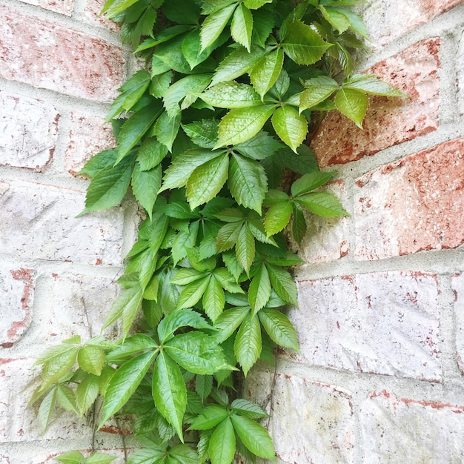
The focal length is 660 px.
> How far is the green leaf located at [170, 392] located from the weathered brick located at [370, 323]? Use a full sentence.
Measured in 3D, the distance from the green leaf located at [170, 392] to the weathered brick located at [370, 323] is 22.7 centimetres.
> Camera distance of pixel [381, 131]? Use a full sentence.
Pixel [381, 131] has a depth from the camera of 71.0 centimetres.
> How far is pixel [49, 61] beyond the weathered brick located at [370, 323] as seen from the camera? Use a full sentence.
Taking the weathered brick located at [370, 323] as the reference, pixel [49, 61] is farther away by 12.9 centimetres.
> what is distance of the green leaf located at [170, 392] to the camera
Use a full sentence.
From the viewpoint of this photo, the green leaf located at [170, 392] is 71.4 centimetres away.
> Could you estimate how far pixel [15, 208] is from the camera? Use a full sentence.
Pixel [15, 208] appears at a camera distance of 78.7 centimetres.
